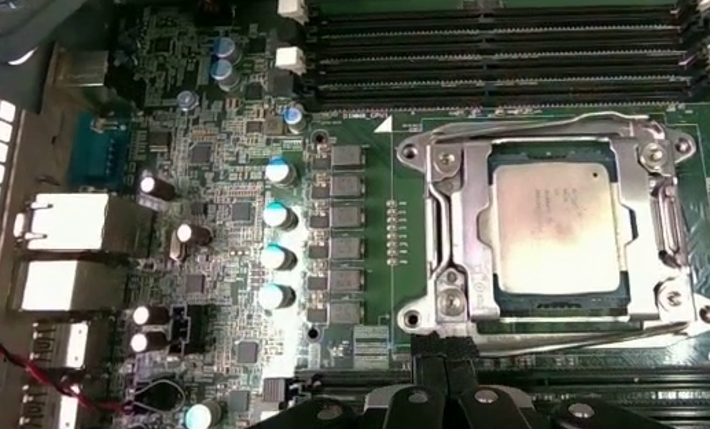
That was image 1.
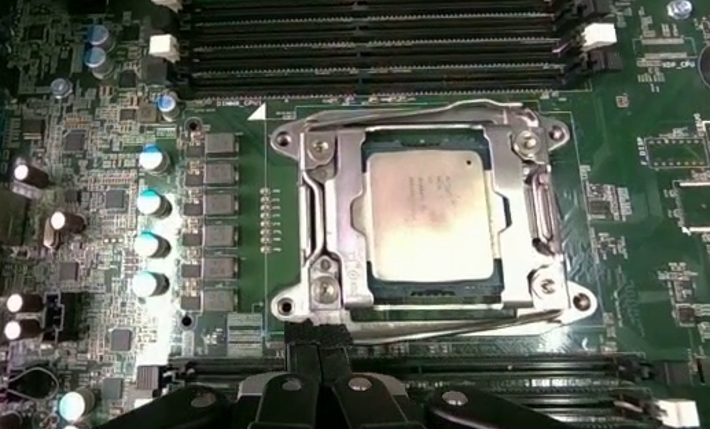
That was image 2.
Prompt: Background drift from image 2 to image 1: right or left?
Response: right

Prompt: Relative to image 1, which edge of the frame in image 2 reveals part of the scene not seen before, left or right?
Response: right

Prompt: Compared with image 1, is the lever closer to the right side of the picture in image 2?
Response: no

